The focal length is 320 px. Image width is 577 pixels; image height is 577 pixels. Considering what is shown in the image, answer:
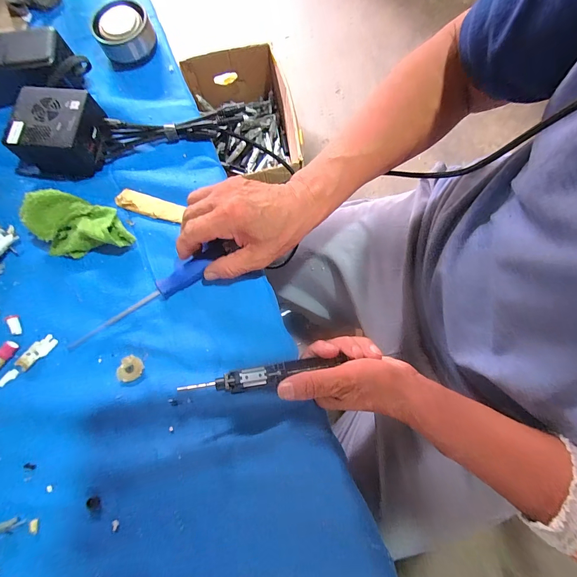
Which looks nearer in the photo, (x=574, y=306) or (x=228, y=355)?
(x=574, y=306)

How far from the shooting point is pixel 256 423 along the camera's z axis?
0.962 feet

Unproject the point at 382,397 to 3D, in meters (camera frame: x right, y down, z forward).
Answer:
(0.079, 0.092, 0.267)

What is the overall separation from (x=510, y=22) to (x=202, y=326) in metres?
0.355

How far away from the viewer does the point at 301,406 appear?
29.4 centimetres

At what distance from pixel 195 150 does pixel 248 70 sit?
2.743 feet

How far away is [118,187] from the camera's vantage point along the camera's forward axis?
1.178 feet

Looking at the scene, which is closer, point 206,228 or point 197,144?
point 206,228

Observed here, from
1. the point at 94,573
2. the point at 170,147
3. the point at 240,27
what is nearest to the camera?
the point at 94,573

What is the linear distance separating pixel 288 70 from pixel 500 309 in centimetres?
119.2

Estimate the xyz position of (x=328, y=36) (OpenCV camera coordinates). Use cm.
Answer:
(14.5, -91.8, 116.2)

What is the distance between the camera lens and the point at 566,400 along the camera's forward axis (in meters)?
0.254

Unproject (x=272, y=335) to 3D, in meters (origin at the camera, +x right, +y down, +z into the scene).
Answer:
(-0.016, 0.047, 0.314)

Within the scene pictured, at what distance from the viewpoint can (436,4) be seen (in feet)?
3.961

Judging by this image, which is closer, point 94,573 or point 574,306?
point 574,306

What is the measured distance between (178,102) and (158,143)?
0.198 ft

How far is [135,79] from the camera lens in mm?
393

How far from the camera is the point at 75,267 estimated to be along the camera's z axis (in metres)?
0.338

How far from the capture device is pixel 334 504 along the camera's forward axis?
277 millimetres

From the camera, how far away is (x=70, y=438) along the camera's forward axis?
11.70 inches

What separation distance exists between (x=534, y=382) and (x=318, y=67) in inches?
48.85

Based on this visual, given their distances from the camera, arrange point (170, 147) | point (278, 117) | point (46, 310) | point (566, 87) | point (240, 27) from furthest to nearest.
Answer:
point (240, 27)
point (278, 117)
point (170, 147)
point (46, 310)
point (566, 87)

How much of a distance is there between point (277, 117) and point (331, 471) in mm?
1036
